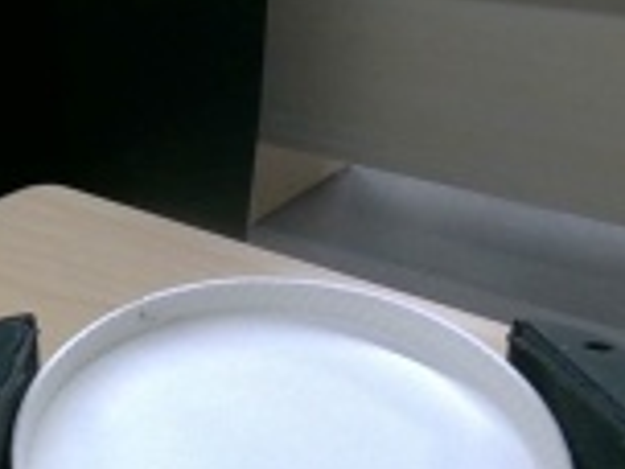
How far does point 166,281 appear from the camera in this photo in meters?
0.522

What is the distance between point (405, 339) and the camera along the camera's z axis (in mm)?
100

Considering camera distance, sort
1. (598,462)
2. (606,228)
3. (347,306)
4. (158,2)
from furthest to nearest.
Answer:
(606,228) > (158,2) > (347,306) > (598,462)

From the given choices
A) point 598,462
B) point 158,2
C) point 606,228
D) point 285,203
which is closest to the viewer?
point 598,462

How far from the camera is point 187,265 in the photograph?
0.541 m

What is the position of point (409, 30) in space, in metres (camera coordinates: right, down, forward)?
(0.155, -0.339, 1.587)

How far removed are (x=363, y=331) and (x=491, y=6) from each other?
4.822ft

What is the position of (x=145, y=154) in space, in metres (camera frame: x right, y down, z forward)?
(-0.245, -0.116, 1.303)

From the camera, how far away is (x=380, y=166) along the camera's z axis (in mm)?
1711

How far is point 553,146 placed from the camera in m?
1.537

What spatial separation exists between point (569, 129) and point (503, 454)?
1.486 m

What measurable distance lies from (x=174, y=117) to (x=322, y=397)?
1.269 metres

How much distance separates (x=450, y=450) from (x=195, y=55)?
1.298 metres

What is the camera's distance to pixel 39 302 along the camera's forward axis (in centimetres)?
49.8

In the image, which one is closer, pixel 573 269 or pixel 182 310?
pixel 182 310

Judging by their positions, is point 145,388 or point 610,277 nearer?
point 145,388

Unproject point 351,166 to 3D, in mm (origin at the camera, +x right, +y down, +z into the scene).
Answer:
(73, -134, 1875)

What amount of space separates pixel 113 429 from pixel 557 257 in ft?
5.209

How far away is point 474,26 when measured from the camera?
5.018 ft

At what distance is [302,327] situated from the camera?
0.345 feet

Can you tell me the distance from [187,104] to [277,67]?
43.6cm

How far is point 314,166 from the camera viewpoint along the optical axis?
1884 mm

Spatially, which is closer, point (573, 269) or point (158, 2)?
point (158, 2)
